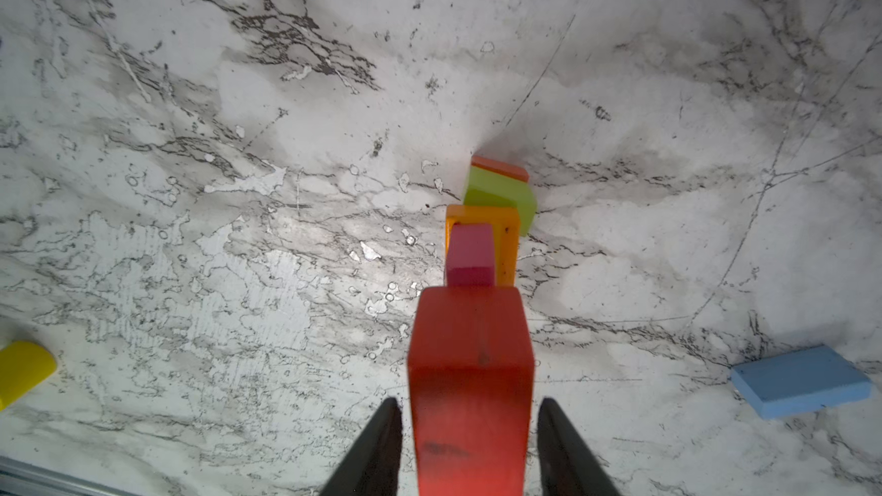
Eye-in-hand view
Which direction should the light blue flat block at pixel x=800, y=380 be pushed, away from the camera or toward the camera, so it ends up the same distance from the lens as the red block at pixel x=470, y=395? Format: JSON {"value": "toward the camera"}
On which side of the light blue flat block at pixel x=800, y=380, right or left as the camera sees it, should a brace go so it doesn't tip when the gripper pulls it sideways? Format: JSON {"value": "left"}
Which arrow key, right or left, moves a cursor on this image from the red block at pixel x=470, y=395 toward the light blue flat block at pixel x=800, y=380? Format: JSON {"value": "right"}
